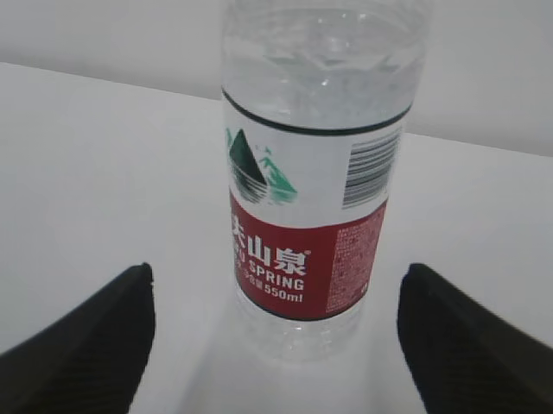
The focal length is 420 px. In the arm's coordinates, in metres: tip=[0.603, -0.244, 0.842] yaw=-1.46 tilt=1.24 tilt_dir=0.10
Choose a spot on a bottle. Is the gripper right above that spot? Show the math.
Bottle: pixel (311, 172)
Going straight down, the gripper lands at: (264, 403)
Error right in the picture ≈ 0.011 m
Error up in the picture ≈ 0.027 m
Picture right, in the arm's axes = (cos(yaw), sin(yaw)) = (cos(-1.46), sin(-1.46)) = (0.111, -0.994)
Picture up, in the arm's axes = (-sin(yaw), cos(yaw)) = (0.994, 0.111)
Move = error right × picture right + error up × picture up = 0.011 × (0.111, -0.994) + 0.027 × (0.994, 0.111) = (0.028, -0.008) m
New position = tip + move = (0.603, -0.244) + (0.028, -0.008) = (0.631, -0.252) m
Distance to move = √(0.028² + (-0.008)²) = 0.029 m
Lined up (within 0.02 m)? 0.029 ≥ 0.02, so no
